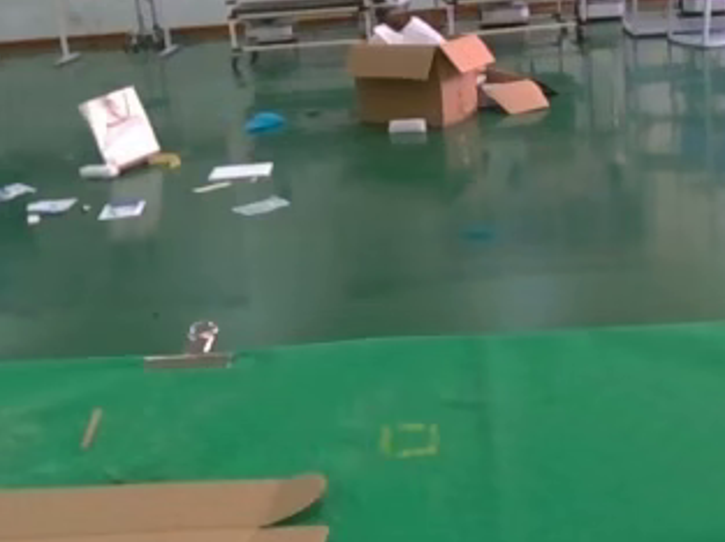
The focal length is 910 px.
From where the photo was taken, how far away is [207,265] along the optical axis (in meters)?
3.236

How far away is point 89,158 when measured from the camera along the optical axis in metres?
4.612

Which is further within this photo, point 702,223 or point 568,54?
point 568,54

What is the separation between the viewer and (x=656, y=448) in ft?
1.961

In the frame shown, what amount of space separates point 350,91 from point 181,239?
2423 mm

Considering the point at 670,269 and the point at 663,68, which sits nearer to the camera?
the point at 670,269

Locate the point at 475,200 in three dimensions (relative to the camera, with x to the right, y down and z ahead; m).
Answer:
(0.459, -0.286, 3.631)

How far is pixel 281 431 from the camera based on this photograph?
669 mm

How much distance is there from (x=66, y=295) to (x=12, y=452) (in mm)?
2530

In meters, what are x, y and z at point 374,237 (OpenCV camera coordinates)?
(0.047, -0.128, 3.374)

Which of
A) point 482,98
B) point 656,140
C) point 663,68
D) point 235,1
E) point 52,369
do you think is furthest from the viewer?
point 235,1

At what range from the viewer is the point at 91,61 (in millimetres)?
7061

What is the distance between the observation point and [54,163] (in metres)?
4.566

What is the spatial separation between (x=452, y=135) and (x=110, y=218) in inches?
67.68

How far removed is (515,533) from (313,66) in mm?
6108

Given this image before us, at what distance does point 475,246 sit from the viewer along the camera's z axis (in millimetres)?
3202

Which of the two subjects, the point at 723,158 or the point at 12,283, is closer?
the point at 12,283

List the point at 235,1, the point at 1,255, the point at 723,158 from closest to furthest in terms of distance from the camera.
1. the point at 1,255
2. the point at 723,158
3. the point at 235,1

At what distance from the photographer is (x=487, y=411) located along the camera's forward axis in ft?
2.178

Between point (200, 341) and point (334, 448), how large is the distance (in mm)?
228

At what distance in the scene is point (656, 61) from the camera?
5.813 meters

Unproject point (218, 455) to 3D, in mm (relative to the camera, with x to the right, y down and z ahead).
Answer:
(-97, 125, 649)

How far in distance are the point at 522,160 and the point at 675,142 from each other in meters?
0.769
